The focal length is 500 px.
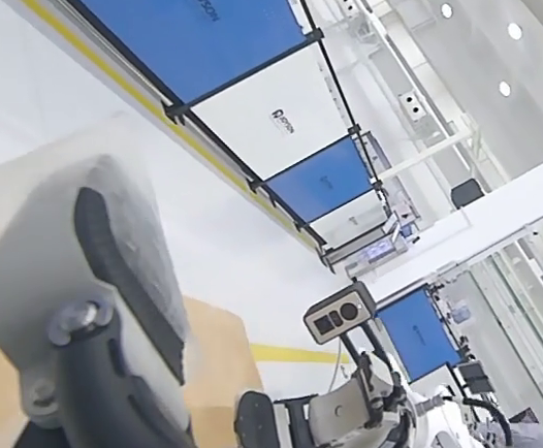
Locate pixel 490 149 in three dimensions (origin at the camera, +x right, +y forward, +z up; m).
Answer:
(3.159, 6.707, 1.064)

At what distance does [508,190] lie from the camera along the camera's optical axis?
5659 millimetres

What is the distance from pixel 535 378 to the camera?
6.833 m

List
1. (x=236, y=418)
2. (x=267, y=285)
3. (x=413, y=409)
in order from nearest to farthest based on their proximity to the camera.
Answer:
(x=236, y=418), (x=413, y=409), (x=267, y=285)

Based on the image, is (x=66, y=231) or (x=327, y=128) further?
(x=327, y=128)

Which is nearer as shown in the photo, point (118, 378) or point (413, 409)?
point (118, 378)

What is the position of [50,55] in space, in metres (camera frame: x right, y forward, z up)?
(-0.913, 2.146, 0.699)

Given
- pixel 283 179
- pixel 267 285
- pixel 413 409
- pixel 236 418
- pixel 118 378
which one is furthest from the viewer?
pixel 283 179

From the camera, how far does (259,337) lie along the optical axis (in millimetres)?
3085

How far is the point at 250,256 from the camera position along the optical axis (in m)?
3.517

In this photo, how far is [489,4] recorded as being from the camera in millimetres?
5931

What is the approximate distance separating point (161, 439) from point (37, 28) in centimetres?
242.8

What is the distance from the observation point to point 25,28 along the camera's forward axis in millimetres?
2048

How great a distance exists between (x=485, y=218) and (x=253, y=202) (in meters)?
3.196

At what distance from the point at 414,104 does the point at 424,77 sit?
0.490 metres

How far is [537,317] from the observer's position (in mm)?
6991

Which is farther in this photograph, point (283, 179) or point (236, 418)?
point (283, 179)

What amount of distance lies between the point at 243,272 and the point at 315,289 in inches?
73.84

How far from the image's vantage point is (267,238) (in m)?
4.136

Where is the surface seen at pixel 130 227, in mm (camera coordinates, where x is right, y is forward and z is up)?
(-28, 106, 0)

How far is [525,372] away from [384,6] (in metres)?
5.976

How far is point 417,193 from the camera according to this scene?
271.45 inches

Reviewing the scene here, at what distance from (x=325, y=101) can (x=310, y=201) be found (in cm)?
138.3
